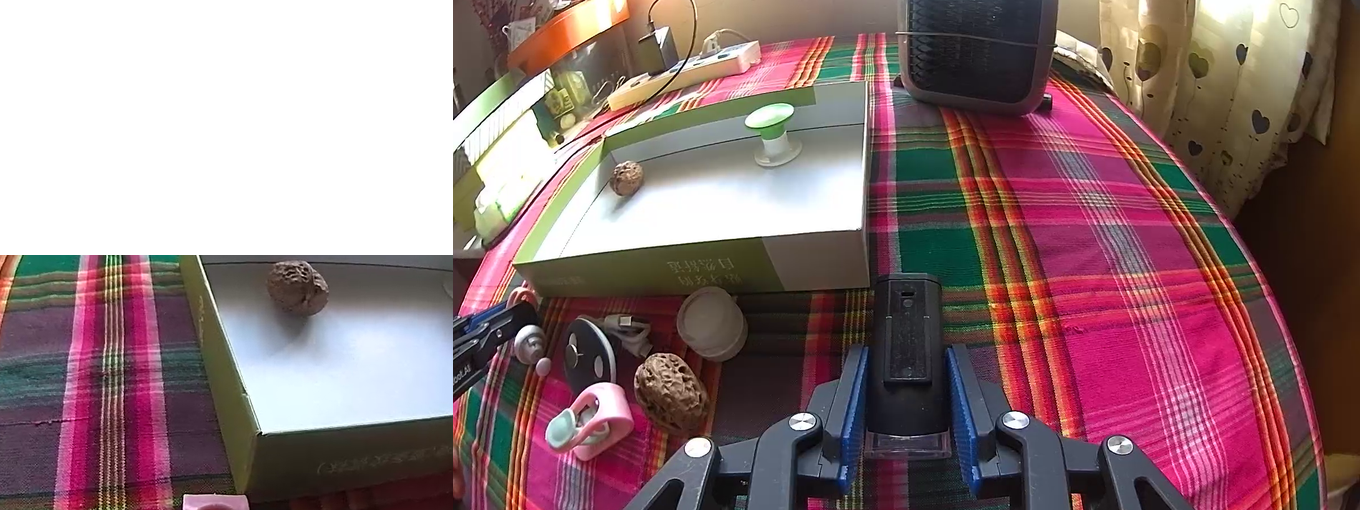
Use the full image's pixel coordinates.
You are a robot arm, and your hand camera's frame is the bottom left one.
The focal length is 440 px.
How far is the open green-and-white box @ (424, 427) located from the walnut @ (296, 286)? Approximately 9.2 centimetres
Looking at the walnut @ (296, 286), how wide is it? Approximately 2.7 centimetres
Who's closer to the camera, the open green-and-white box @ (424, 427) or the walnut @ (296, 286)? The open green-and-white box
